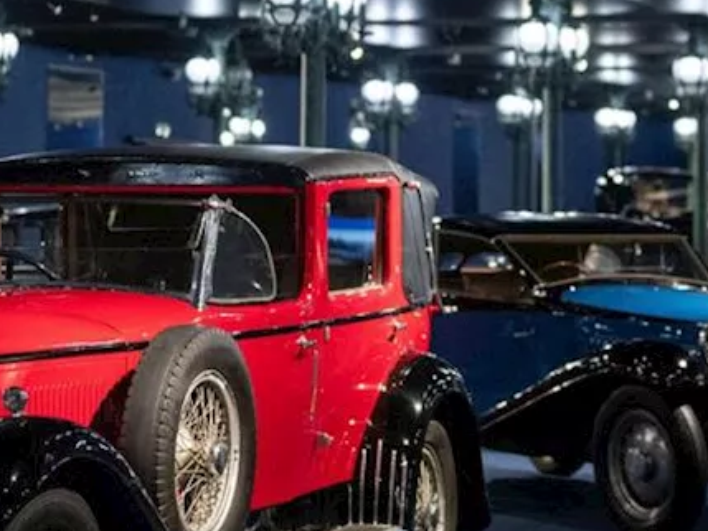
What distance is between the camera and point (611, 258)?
50.0 ft

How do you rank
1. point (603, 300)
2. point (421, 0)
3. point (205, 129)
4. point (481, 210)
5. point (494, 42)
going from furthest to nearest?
point (481, 210), point (205, 129), point (494, 42), point (421, 0), point (603, 300)

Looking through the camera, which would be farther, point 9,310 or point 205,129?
point 205,129

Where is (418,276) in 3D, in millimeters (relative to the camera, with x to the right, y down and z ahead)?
(292, 48, 11100)

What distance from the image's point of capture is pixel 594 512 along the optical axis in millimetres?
14388

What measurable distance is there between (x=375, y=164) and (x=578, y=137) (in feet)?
163

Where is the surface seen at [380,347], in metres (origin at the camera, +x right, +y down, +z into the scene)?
(0.11, 0.35, 10.58)

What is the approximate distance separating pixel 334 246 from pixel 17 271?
448 cm

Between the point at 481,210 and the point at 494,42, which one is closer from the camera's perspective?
the point at 494,42

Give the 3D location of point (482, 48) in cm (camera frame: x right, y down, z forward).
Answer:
(195, -329, 3702)

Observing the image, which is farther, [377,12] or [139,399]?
[377,12]

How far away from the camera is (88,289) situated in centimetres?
914

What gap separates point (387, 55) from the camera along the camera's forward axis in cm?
3909

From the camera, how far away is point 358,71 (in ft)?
132

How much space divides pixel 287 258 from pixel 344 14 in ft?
34.5

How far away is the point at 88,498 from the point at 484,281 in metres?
7.08

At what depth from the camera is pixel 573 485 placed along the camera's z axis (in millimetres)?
15615

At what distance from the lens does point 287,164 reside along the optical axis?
998 cm

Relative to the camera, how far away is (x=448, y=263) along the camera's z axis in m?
15.3

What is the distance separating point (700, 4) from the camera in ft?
96.4

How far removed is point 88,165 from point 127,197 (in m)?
0.22

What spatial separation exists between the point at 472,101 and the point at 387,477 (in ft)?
153

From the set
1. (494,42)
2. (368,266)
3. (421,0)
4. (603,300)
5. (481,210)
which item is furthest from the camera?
(481,210)
